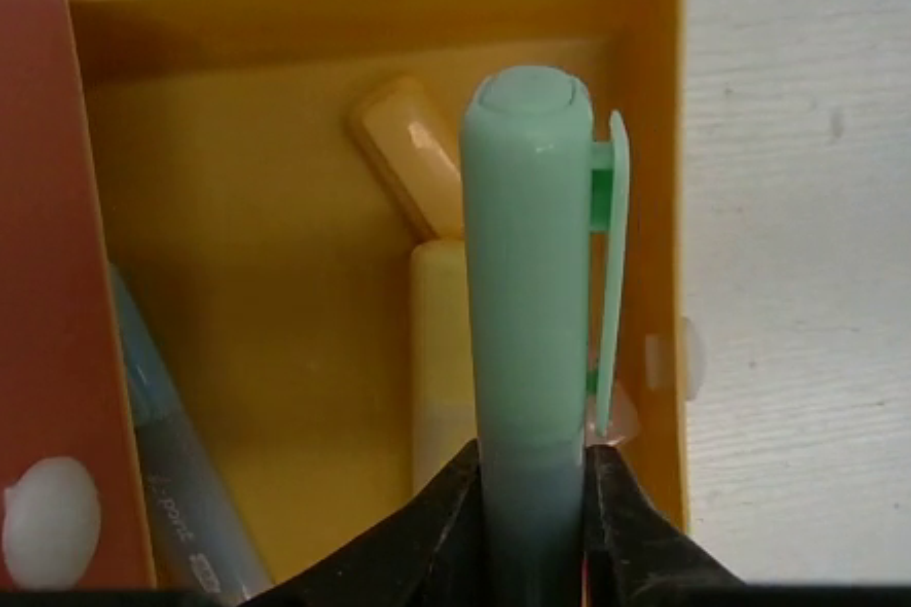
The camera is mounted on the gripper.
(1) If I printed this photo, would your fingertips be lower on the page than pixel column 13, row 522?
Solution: no
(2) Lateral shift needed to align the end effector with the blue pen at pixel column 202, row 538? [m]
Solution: 0.099 m to the left
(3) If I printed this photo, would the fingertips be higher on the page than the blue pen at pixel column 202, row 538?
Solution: yes
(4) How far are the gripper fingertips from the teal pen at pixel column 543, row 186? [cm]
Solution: 7.4 cm
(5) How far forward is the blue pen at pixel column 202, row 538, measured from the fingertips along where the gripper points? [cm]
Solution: 2.4 cm
